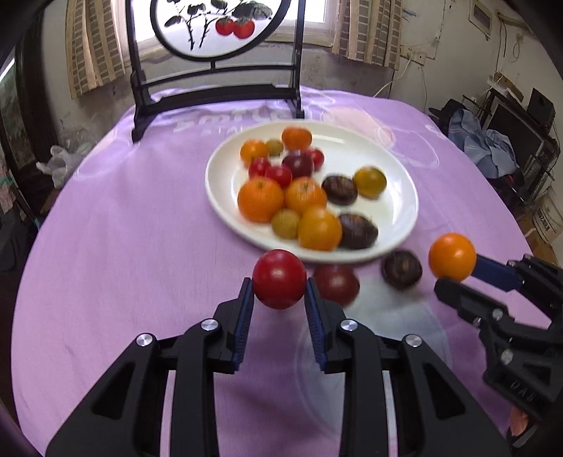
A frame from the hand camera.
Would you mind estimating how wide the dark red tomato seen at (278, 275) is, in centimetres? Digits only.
2.8
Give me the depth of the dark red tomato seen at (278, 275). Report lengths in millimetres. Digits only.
106
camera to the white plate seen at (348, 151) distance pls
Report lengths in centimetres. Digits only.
30.5
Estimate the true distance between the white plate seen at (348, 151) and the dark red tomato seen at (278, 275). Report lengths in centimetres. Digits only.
27.0
